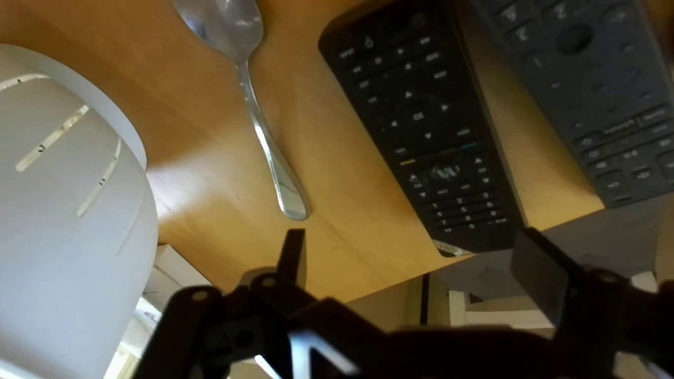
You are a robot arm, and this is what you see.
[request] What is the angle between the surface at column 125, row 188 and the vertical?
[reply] 21 deg
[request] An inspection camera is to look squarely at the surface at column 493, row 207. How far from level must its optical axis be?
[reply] 88 deg
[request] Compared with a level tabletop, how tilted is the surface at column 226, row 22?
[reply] 14 deg
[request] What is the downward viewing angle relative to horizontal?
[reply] 41 deg
